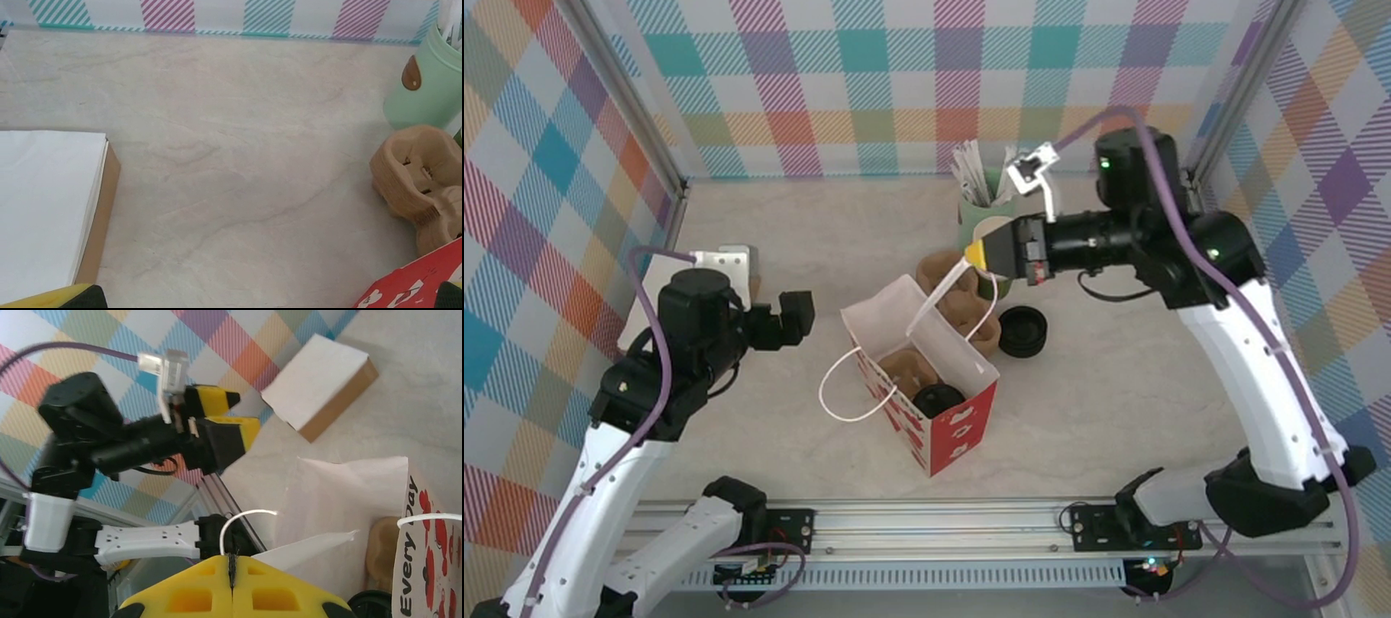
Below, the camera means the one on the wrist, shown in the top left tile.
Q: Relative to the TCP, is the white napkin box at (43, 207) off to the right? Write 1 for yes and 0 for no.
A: 0
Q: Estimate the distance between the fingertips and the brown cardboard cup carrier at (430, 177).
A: Roughly 40.2 centimeters.
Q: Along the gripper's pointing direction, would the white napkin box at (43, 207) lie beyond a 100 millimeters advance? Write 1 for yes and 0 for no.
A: 1
